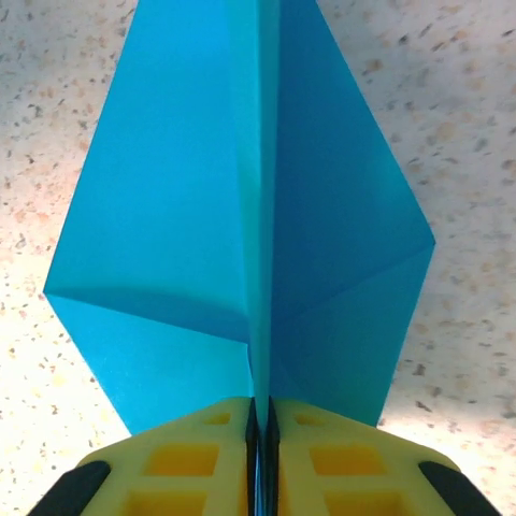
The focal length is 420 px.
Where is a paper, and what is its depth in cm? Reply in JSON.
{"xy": [206, 198], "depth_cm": 8.6}
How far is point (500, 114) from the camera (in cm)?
10.1
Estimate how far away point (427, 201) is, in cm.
10.7
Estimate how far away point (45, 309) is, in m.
0.14
